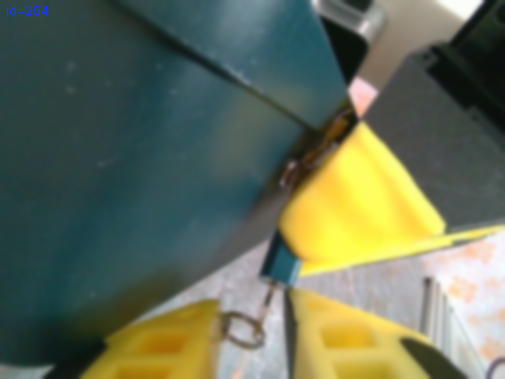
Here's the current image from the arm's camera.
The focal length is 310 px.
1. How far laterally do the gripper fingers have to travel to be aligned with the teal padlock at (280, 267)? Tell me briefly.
0.3 inches to the right or so.
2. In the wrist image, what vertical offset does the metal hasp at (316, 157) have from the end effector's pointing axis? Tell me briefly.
Move 1.5 inches up.
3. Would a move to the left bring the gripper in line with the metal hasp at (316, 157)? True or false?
false
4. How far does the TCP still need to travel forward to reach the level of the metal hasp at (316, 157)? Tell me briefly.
1.1 inches more.
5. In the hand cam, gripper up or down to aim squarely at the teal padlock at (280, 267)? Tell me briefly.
Up, in the image.
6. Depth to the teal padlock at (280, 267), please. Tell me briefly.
The camera is 3.7 inches from the teal padlock at (280, 267).
